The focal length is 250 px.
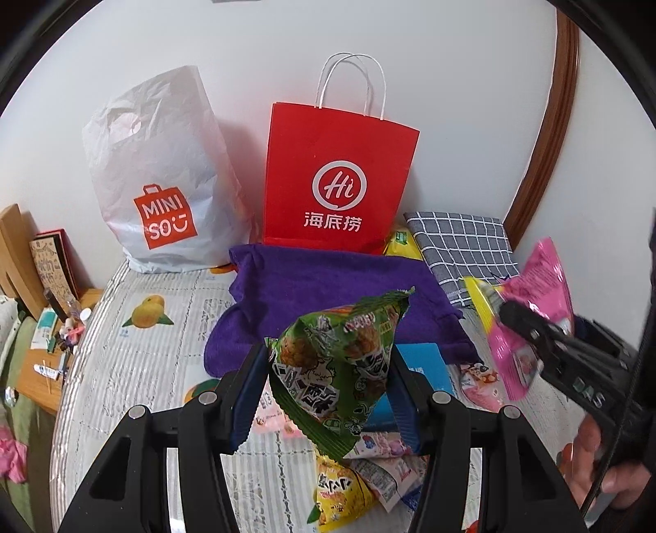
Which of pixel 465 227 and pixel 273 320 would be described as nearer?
pixel 273 320

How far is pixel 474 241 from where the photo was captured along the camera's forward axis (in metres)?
0.524

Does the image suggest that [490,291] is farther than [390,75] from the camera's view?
No

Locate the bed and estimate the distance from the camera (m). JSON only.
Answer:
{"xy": [135, 361], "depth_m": 0.246}

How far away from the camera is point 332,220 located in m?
0.406

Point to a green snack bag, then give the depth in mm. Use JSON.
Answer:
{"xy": [340, 369], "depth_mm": 92}

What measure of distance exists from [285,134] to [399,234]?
0.304 meters

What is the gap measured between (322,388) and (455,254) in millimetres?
498

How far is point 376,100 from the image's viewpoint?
36.3 cm

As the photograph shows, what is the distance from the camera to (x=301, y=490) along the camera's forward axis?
0.185m

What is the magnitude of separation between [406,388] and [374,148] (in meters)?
0.348

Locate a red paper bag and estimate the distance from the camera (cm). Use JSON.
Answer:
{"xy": [340, 181], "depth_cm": 35.7}

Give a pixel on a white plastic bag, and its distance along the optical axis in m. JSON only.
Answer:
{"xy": [164, 176], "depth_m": 0.260}

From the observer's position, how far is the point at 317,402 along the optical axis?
0.094 m

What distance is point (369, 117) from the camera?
297mm

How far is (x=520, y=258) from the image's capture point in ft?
1.941

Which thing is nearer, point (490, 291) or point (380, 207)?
point (490, 291)

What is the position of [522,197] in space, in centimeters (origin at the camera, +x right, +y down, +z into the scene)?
(57.4, -25.0, 52.0)

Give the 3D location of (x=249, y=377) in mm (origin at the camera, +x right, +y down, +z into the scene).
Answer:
(-26, 33, 84)

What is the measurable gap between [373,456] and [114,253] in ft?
2.181

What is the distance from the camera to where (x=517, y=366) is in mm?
133
